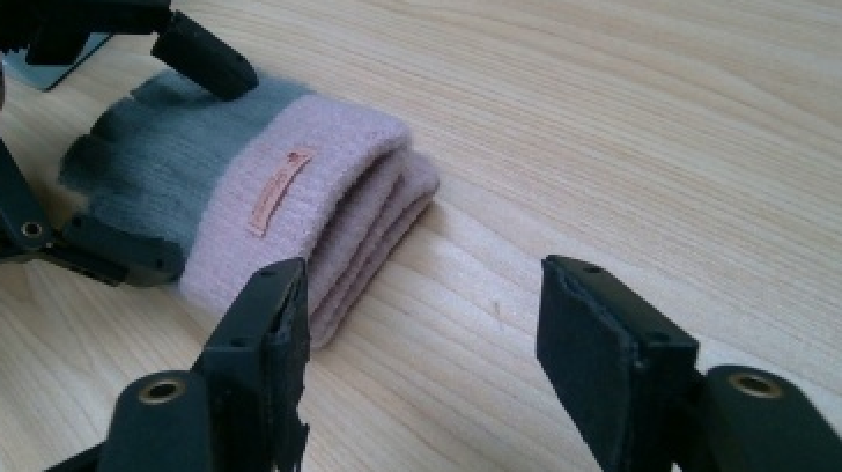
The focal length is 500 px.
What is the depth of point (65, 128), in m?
0.257
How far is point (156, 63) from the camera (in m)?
0.270
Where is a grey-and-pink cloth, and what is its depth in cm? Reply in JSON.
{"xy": [278, 174], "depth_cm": 15.5}
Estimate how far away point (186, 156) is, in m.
0.197
